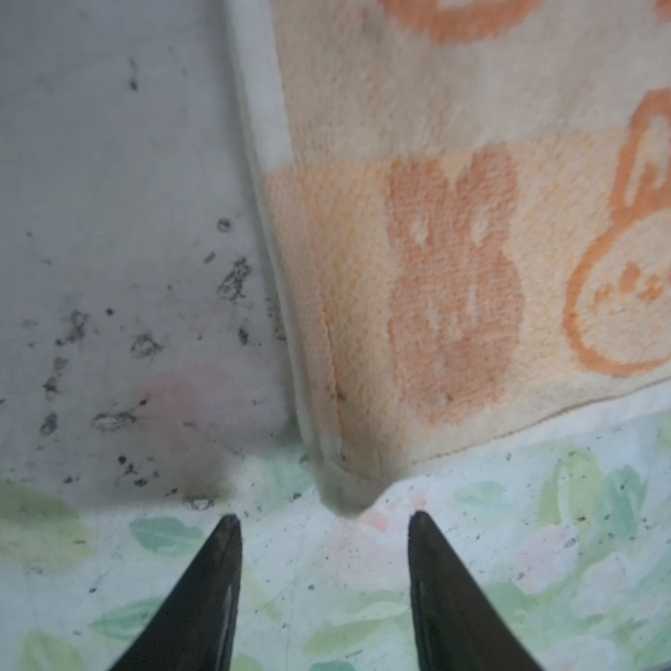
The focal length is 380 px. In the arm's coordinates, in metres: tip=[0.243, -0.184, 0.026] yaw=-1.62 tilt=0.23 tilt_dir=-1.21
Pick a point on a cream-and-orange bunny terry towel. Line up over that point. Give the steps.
Cream-and-orange bunny terry towel: pixel (569, 192)
Spot straight below the gripper: (311, 487)
Gap right in the picture ≈ 0.056 m
Gap up in the picture ≈ 0.077 m
Picture right, in the arm's axes = (cos(yaw), sin(yaw)) = (cos(-1.62), sin(-1.62)) = (-0.049, -0.999)
Picture up, in the arm's axes = (-sin(yaw), cos(yaw)) = (0.999, -0.049)
Move = gap right × picture right + gap up × picture up = 0.056 × (-0.049, -0.999) + 0.077 × (0.999, -0.049) = (0.074, -0.060) m
Goal = tip + move = (0.243, -0.184) + (0.074, -0.060) = (0.317, -0.244) m
Length of the move = √(0.074² + (-0.060)²) = 0.095 m
Lined up before the move (within 0.02 m)? 0.095 ≥ 0.02, so no
